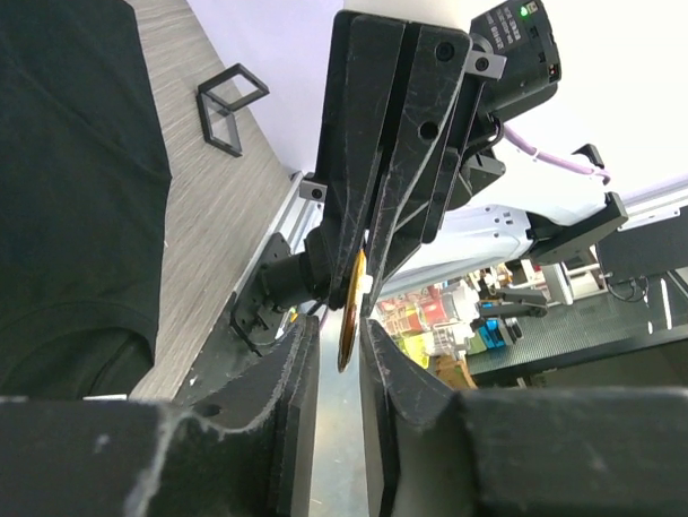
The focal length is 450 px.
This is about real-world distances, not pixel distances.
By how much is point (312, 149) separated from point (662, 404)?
78.2 cm

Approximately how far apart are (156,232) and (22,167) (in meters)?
0.121

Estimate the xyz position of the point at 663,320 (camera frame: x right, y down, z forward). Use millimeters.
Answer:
(3117, 606, 4247)

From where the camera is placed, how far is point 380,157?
0.188 metres

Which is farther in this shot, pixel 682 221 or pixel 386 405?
pixel 682 221

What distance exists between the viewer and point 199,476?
0.034 m

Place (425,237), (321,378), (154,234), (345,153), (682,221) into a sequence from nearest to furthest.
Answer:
1. (345,153)
2. (425,237)
3. (154,234)
4. (321,378)
5. (682,221)

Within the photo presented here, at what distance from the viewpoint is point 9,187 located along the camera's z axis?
308mm

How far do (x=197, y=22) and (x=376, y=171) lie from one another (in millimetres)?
605

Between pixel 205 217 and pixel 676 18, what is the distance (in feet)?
2.257

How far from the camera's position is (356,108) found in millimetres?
189

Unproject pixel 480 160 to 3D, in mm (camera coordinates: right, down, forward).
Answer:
(104, -75, 338)

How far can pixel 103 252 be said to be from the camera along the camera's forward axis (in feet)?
1.185

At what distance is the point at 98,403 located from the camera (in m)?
0.034

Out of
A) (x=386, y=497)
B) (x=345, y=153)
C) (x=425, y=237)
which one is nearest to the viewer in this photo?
(x=386, y=497)

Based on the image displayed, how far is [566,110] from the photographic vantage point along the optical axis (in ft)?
2.288

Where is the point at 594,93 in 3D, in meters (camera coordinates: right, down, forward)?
(0.386, -0.254, 0.678)

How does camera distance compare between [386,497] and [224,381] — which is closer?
[386,497]

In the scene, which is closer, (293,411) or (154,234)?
(293,411)

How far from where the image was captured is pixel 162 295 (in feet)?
1.353

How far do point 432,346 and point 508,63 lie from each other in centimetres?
81.9

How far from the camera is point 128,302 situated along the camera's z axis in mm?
361

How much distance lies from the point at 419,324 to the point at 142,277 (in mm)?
650
